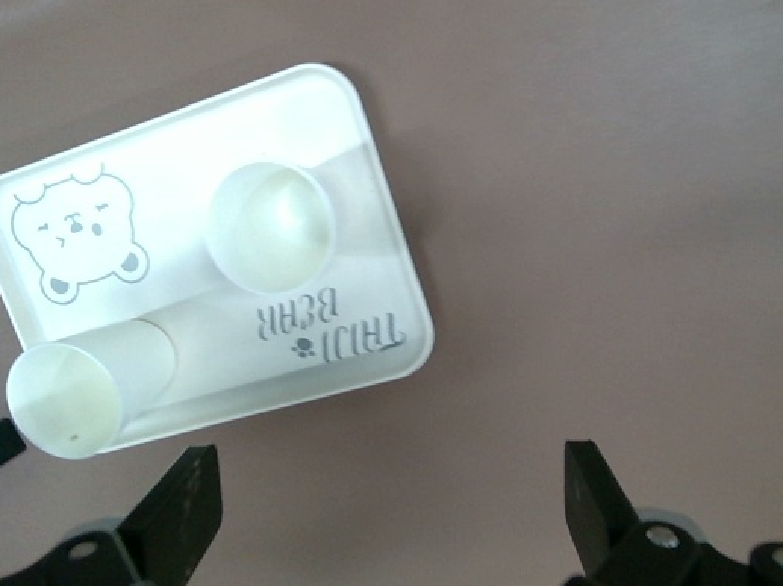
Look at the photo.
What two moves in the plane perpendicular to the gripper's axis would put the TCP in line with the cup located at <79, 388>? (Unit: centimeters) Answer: Left 20.1 centimetres; down 5.2 centimetres.
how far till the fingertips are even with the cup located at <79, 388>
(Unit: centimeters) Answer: About 18.6 centimetres.
